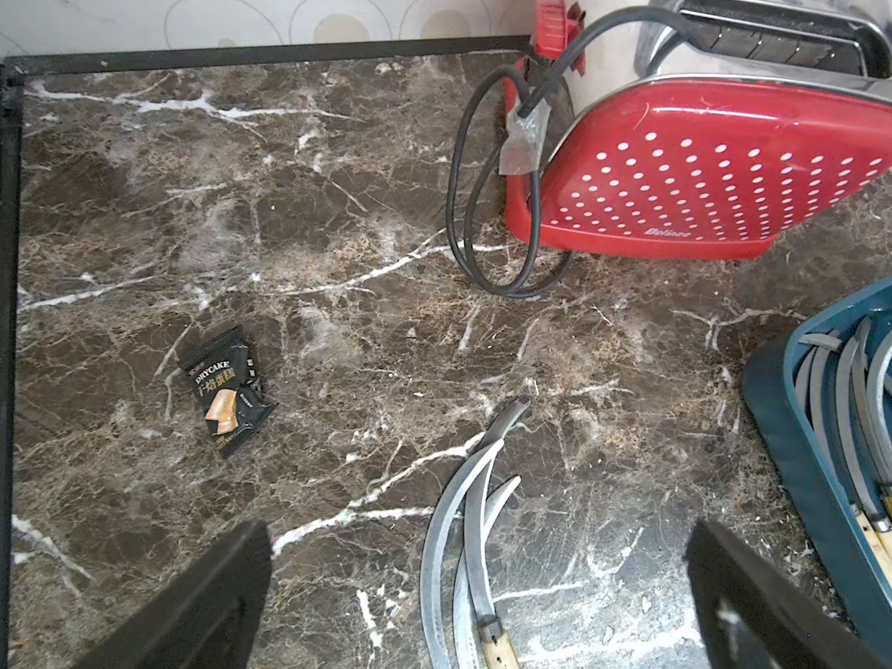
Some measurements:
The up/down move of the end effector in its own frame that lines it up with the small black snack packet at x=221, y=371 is 9.9 cm down.
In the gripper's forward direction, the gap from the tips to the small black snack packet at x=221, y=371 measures 20.2 cm.
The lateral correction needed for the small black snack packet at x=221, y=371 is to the left.
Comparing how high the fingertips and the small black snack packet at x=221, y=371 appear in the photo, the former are lower.
